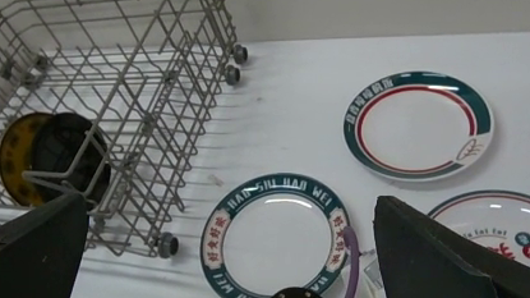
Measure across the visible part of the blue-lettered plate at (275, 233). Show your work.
Physical span ≈ 19.3 cm
Edge pixels: (201, 249), (346, 224)
Apparent span = √((346 - 201)² + (249 - 224)²) = 147 px
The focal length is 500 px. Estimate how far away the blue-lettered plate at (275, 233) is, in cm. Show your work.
Distance = focal length × physical span / apparent span = 500 × 19.3 / 147 = 65.6 cm
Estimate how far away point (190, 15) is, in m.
0.901
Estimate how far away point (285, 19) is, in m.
0.863
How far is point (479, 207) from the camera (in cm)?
60.4
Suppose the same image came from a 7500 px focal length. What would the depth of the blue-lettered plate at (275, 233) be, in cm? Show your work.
Distance = focal length × physical span / apparent span = 7500 × 19.3 / 147 = 984.7 cm
